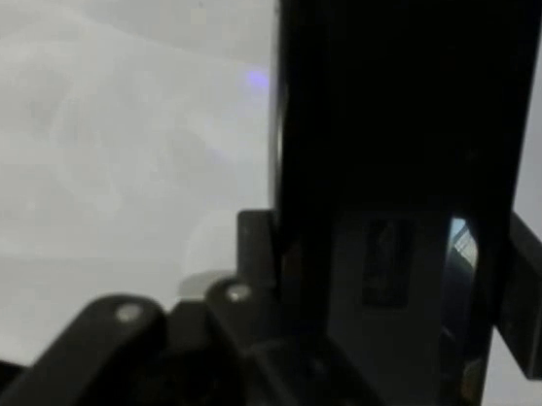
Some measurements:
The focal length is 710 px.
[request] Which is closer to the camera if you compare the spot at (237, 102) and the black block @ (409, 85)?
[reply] The black block @ (409, 85) is closer to the camera.
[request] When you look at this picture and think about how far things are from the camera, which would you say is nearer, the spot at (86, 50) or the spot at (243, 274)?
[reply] Should be the spot at (243, 274).
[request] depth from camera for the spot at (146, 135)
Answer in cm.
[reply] Approximately 35.6 centimeters.
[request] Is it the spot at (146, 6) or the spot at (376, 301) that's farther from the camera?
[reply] The spot at (146, 6), it's more distant.
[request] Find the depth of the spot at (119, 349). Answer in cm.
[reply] 10.7 centimeters from the camera.
